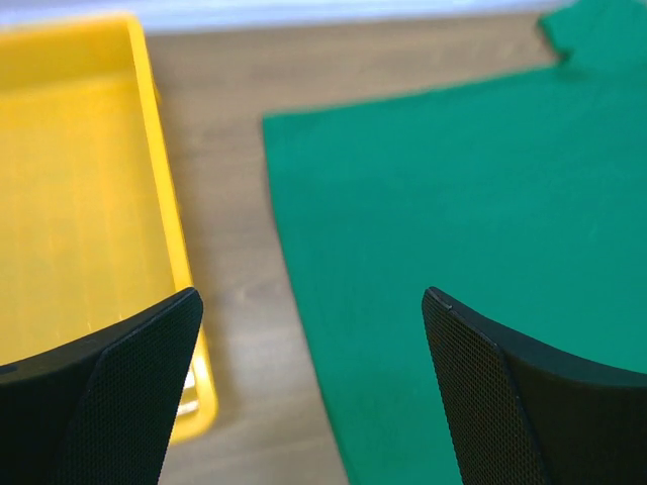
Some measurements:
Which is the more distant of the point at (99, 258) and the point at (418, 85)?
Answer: the point at (418, 85)
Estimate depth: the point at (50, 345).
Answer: 12.5 inches
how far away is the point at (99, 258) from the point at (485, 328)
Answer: 13.4 inches
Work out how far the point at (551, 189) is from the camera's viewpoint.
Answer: 16.0 inches
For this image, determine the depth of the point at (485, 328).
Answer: 3.9 inches
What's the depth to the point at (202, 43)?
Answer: 16.7 inches
